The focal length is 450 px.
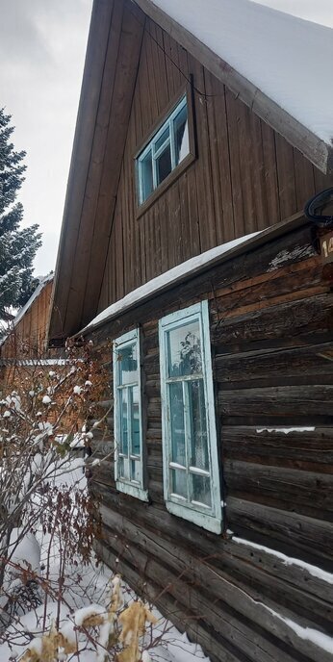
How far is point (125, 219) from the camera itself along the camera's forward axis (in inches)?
251

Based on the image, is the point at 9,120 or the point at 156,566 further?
the point at 9,120

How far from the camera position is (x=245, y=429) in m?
3.43

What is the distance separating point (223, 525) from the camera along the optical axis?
11.7 ft

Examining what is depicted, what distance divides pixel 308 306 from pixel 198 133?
252 centimetres

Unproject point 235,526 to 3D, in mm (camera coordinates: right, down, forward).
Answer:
(530, 1507, 3477)

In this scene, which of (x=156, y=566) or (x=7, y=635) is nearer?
(x=7, y=635)

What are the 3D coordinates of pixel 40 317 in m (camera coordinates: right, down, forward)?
(-5.11, -0.57, 18.38)

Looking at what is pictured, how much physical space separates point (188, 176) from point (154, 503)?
11.4 feet

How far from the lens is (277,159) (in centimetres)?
339

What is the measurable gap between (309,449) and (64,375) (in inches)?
180

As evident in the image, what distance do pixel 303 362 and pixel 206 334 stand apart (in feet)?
3.62

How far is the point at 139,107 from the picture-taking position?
6.13 meters

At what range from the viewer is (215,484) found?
12.0ft

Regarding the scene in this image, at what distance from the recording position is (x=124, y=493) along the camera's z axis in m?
5.55

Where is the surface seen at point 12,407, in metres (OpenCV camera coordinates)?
(-1.96, 0.97, 5.74)

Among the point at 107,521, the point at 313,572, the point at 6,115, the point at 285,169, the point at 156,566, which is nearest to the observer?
the point at 313,572

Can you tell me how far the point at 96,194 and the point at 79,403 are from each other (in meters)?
3.07

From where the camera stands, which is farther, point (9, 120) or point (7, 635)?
point (9, 120)

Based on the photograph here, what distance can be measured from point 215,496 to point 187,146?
11.8 ft

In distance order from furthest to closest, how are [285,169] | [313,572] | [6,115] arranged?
1. [6,115]
2. [285,169]
3. [313,572]

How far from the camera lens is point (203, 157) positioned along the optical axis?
445 cm

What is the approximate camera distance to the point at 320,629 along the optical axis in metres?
2.67
